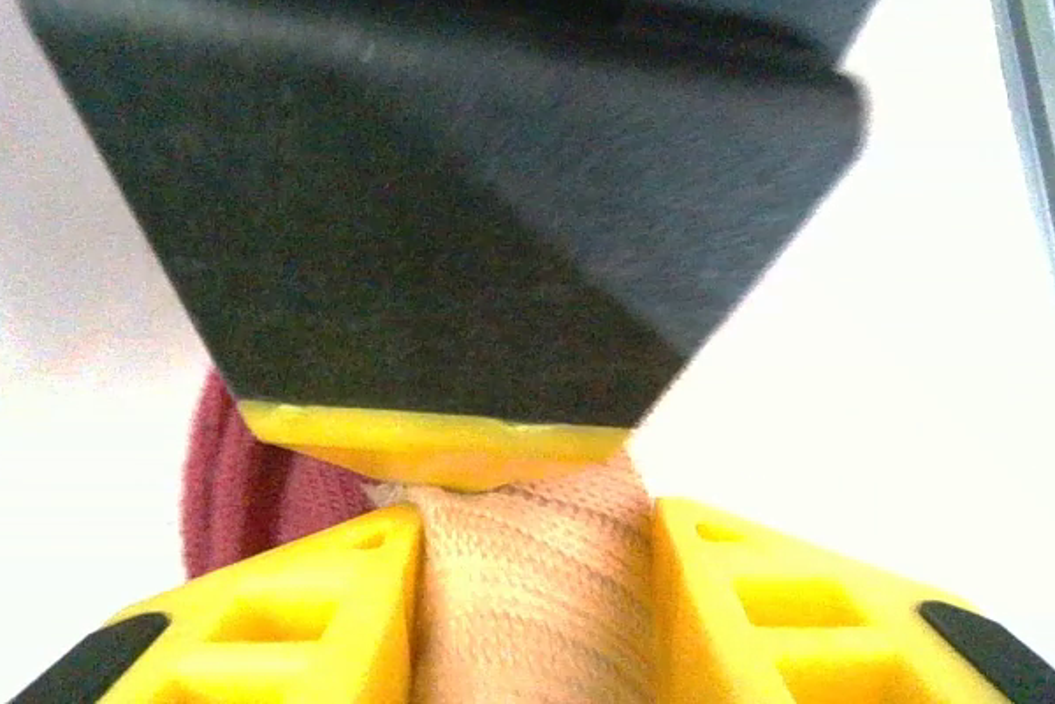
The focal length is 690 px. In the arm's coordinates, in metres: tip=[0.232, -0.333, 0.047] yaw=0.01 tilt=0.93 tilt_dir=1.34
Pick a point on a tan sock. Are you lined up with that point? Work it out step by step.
Tan sock: at (535, 588)
Spot straight below the gripper: (541, 538)
Error right in the picture: about -0.005 m
Error up in the picture: about -0.006 m
Picture right, in the arm's axes = (cos(yaw), sin(yaw)) = (cos(0.01), sin(0.01)) = (1.000, 0.010)
Picture up, in the arm's axes = (-sin(yaw), cos(yaw)) = (-0.010, 1.000)
Move = error right * picture right + error up * picture up = -0.005 * (1.000, 0.010) + (-0.006) * (-0.010, 1.000) = (-0.005, -0.006) m
Target = tip + move = (0.232, -0.333) + (-0.005, -0.006) = (0.227, -0.339) m
Length of the move = sqrt((-0.005)^2 + (-0.006)^2) = 0.008 m
Lined up (within 0.02 m)? 0.008 < 0.02, so yes
